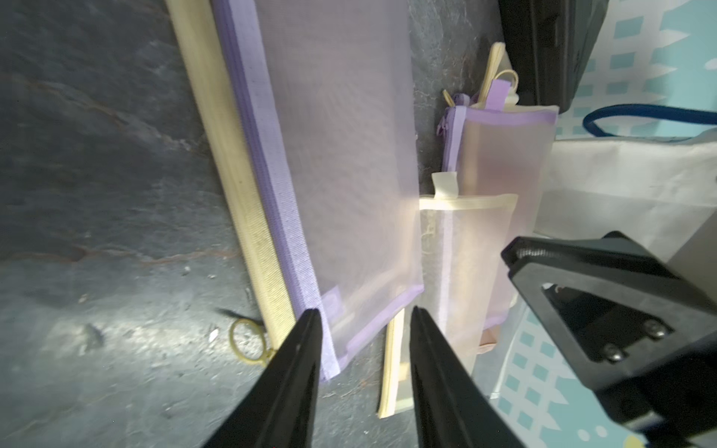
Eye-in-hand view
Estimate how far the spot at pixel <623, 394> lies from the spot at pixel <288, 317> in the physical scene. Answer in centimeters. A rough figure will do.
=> 18
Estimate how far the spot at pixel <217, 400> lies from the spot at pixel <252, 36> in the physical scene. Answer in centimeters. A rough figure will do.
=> 17
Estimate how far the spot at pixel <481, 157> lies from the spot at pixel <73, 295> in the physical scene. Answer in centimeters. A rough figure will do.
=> 27
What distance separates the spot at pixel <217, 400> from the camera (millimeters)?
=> 139
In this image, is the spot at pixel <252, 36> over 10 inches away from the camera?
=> no
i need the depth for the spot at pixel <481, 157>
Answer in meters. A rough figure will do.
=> 0.24
